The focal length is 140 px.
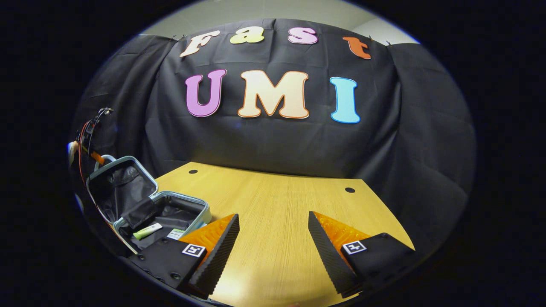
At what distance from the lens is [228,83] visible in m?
0.619

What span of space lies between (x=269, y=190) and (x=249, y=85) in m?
0.606

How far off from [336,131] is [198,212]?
0.748m

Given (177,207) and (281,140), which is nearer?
(177,207)

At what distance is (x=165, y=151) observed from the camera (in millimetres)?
767

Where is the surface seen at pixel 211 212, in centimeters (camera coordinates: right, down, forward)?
(-21.5, 21.7, 40.4)

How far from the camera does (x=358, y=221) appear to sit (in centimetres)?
37.5

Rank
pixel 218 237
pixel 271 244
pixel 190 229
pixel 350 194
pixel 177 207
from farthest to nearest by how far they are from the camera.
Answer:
pixel 350 194 > pixel 177 207 > pixel 271 244 > pixel 190 229 > pixel 218 237

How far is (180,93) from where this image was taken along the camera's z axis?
24.94 inches

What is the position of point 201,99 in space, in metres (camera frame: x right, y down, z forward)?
(-0.420, -0.379, 0.647)

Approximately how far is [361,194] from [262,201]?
19.26 inches

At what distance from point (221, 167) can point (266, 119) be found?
1.384 feet

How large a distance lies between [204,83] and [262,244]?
911 mm

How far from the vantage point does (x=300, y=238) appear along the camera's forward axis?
32.5cm

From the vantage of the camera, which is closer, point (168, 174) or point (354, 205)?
point (354, 205)

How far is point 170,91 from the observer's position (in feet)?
2.059

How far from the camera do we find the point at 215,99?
2.088 feet

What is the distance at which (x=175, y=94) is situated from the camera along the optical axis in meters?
0.634

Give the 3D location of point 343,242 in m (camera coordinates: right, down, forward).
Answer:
(0.054, 0.074, 0.075)

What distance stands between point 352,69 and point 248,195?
39.15 inches

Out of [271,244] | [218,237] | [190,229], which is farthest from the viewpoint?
[271,244]

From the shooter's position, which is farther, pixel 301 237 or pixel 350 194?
pixel 350 194

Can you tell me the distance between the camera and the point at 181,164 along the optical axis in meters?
0.802
